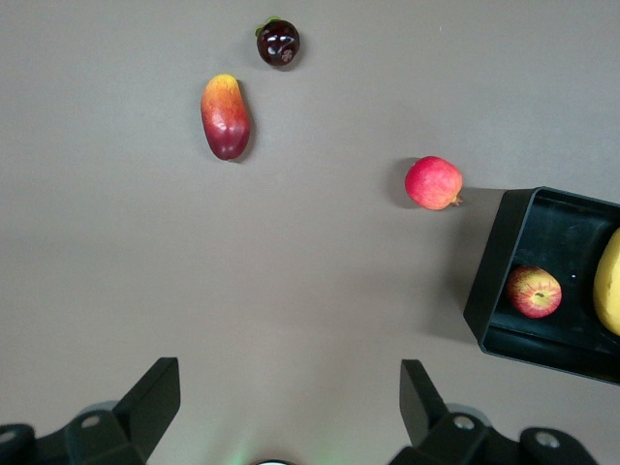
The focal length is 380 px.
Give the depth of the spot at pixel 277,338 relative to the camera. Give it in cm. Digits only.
65.4
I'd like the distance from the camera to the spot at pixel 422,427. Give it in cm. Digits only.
11.7
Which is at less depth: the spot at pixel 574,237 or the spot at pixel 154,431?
spot at pixel 154,431
